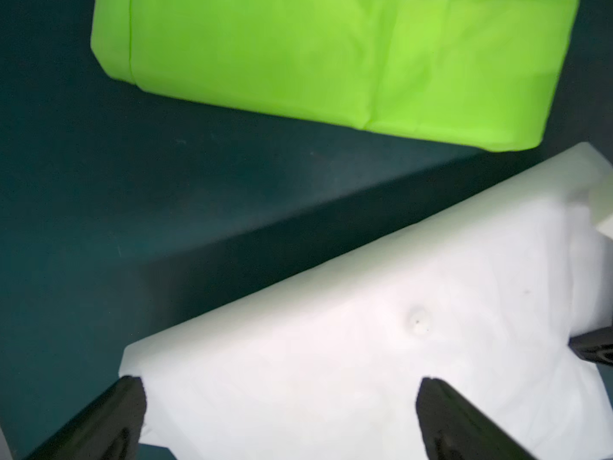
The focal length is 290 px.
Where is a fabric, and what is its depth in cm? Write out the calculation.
Position in the image: (416, 59)
Opposite edges: (102, 66), (560, 66)
Size in pixels = 560 - 102 = 458 px
True size ~ 22.2 cm
Distance from the camera = focal length * true size / size in pixels = 290 * 22.2 / 458 = 14.1 cm
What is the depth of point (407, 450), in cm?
17.9
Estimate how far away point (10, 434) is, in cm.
20.6
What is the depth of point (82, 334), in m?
0.19
